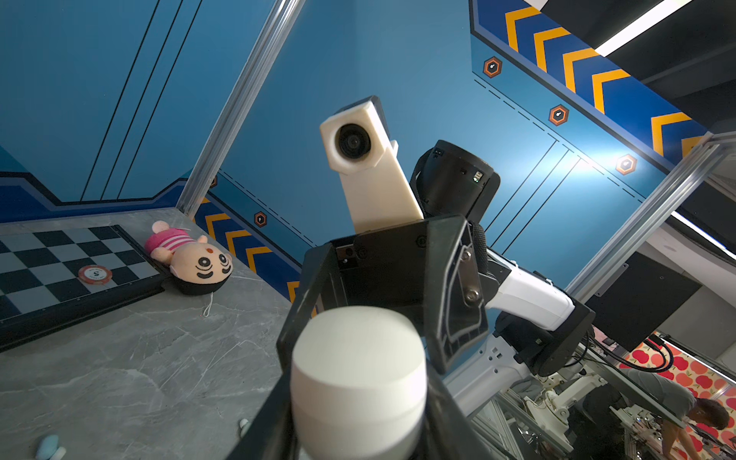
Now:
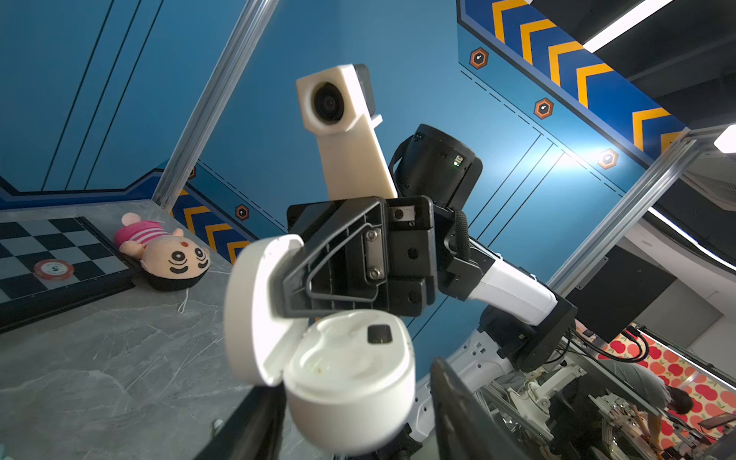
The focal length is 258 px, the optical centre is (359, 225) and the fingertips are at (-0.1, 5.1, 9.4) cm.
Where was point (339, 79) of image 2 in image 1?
[364, 119]
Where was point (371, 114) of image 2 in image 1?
[391, 142]
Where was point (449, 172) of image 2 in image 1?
[468, 188]
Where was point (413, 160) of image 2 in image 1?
[432, 175]
